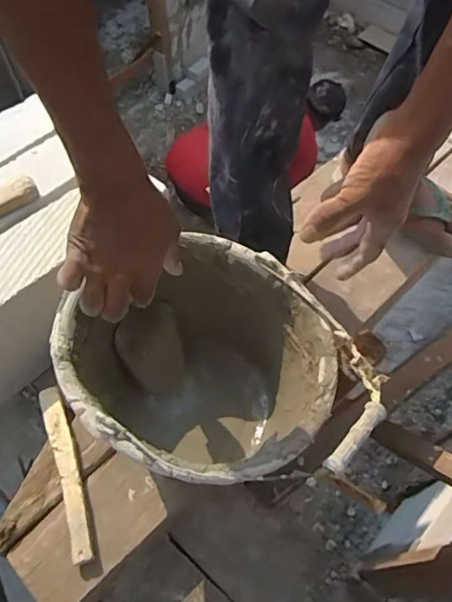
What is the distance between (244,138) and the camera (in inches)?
23.00

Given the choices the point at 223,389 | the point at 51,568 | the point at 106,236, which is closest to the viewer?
the point at 106,236

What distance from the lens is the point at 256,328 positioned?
731mm

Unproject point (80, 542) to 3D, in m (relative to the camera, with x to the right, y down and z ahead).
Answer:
(-0.172, 0.286, 0.601)

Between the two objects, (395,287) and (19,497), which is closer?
(19,497)

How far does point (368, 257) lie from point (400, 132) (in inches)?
5.74

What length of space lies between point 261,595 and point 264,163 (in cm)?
55.4

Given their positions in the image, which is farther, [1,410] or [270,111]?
[1,410]

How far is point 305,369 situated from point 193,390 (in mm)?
198

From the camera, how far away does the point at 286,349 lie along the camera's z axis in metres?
0.61

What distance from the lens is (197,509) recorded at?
2.355ft

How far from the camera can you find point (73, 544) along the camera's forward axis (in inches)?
23.66

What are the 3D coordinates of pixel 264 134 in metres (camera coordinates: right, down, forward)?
(0.044, -0.191, 0.588)

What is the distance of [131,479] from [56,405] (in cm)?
14.4

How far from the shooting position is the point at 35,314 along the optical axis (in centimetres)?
70.1

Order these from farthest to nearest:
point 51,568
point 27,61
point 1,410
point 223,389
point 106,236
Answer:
point 1,410
point 223,389
point 51,568
point 106,236
point 27,61

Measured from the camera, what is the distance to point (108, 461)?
2.190 ft

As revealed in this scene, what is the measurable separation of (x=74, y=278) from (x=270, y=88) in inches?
11.30

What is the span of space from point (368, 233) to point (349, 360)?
0.13 metres

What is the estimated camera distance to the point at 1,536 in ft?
2.04

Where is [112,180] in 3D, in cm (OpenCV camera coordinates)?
(-10.0, -10.7, 45.4)

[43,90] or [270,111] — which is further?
[270,111]

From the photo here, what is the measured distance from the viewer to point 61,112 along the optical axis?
419 mm
